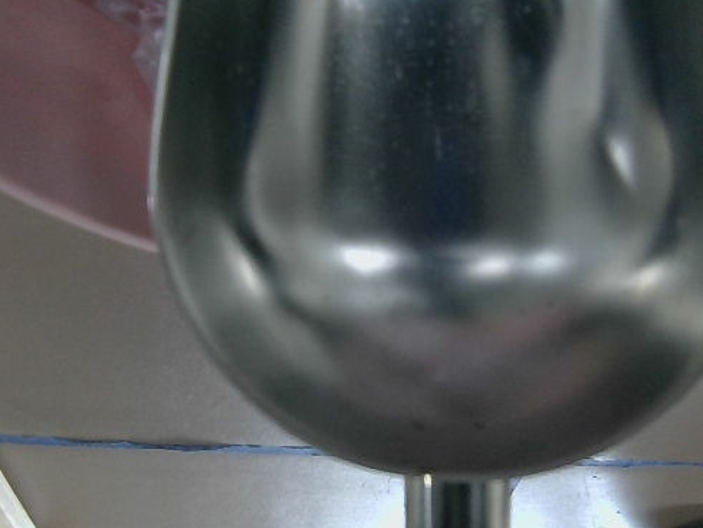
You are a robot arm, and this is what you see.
**Question:** Checking: how far is pixel (278, 46) from my camera right now?
[1] 15 cm
[2] 3 cm
[3] 5 cm
[4] 9 cm
**Answer:** 4

**Question:** What depth would a depth sensor at the camera report for pixel (696, 507)?
[1] 93 cm
[2] 172 cm
[3] 321 cm
[4] 50 cm
**Answer:** 4

**Question:** Pixel (427, 274) is how far from the camera?
[1] 16 cm
[2] 8 cm
[3] 5 cm
**Answer:** 2

**Question:** So is pixel (600, 338) further from the camera than 4.6 cm, would you say?
[1] No
[2] Yes
**Answer:** 2

**Question:** Find the distance between pixel (91, 404) and the camera.
[1] 38 cm
[2] 233 cm
[3] 69 cm
[4] 127 cm
**Answer:** 1

**Question:** I'd like the distance from the camera to pixel (570, 46).
[1] 31 cm
[2] 8 cm
[3] 13 cm
[4] 20 cm
**Answer:** 2

